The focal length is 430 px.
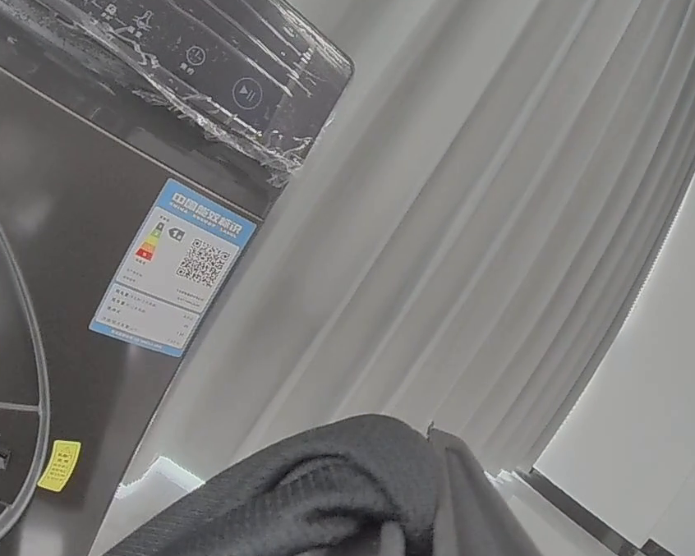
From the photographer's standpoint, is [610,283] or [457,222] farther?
[610,283]

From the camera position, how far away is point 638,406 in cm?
188.0

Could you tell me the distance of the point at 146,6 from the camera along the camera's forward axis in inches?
7.44

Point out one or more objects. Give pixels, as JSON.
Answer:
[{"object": "garment", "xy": [246, 551]}]

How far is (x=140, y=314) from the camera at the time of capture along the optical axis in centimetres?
26.8

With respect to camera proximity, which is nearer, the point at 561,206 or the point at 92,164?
the point at 92,164

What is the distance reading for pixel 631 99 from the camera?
1.210 meters

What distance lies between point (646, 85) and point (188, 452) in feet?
6.110

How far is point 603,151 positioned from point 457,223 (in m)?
0.725

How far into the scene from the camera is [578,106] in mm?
1046

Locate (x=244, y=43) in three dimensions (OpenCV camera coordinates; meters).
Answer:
(-0.064, -0.134, 0.224)

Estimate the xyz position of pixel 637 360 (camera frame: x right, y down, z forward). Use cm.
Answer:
(149.9, 48.1, 193.9)

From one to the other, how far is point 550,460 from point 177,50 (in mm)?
2524

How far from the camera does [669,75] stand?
51.82 inches

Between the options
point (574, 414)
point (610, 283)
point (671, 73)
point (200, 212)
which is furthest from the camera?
point (574, 414)

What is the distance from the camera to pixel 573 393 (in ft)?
6.765

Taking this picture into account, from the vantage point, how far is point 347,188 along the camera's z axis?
87.3 cm

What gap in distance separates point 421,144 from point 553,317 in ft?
3.361
